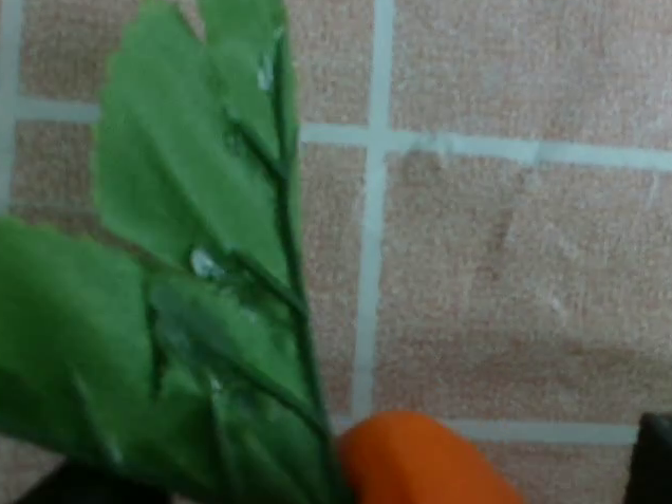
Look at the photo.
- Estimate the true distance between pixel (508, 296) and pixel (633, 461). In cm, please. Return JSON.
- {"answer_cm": 2.7}
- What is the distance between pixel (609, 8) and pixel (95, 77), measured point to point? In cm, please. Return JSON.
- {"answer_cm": 6.9}
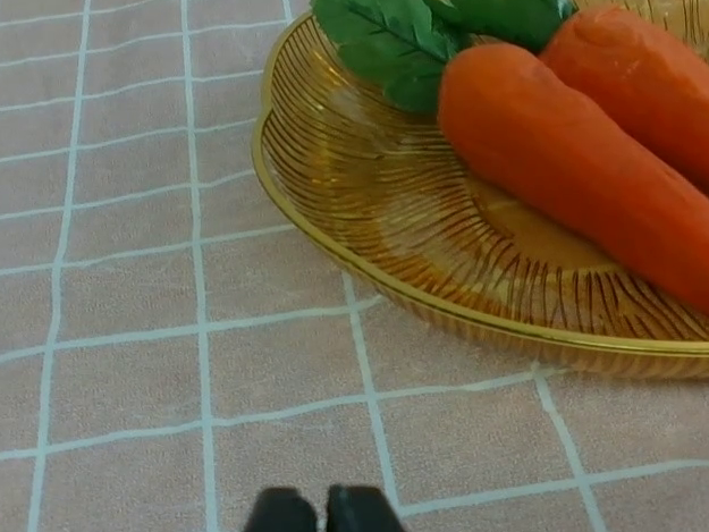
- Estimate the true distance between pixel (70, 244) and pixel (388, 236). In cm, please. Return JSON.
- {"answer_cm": 11.2}
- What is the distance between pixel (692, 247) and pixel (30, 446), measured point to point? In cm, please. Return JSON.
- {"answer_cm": 19.6}
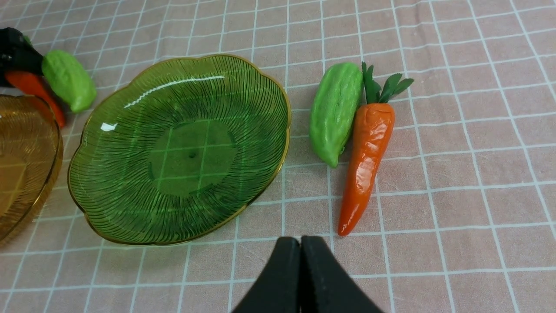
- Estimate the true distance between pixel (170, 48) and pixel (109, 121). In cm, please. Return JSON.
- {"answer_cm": 16.1}
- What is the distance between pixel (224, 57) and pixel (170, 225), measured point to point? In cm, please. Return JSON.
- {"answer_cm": 21.4}
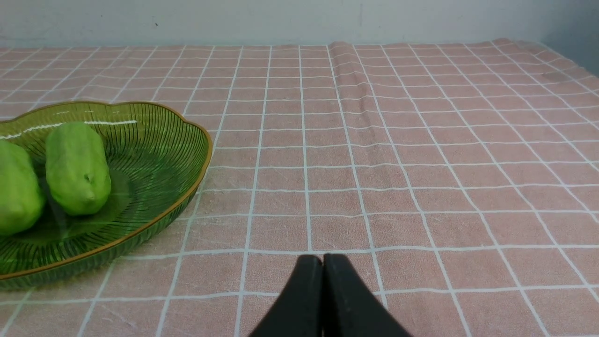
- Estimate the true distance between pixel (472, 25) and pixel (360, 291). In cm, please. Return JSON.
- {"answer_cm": 75.1}
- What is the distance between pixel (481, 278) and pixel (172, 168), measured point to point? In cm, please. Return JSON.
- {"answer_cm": 28.5}
